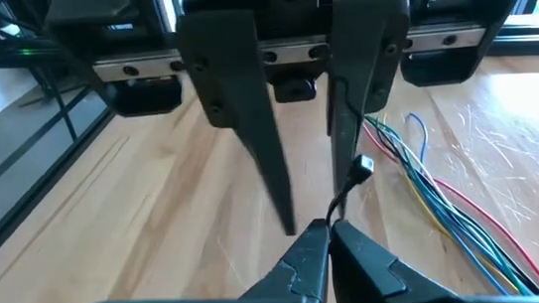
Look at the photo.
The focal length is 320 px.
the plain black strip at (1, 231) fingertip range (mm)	271
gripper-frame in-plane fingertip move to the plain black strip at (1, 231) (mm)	left: 236 and down: 65
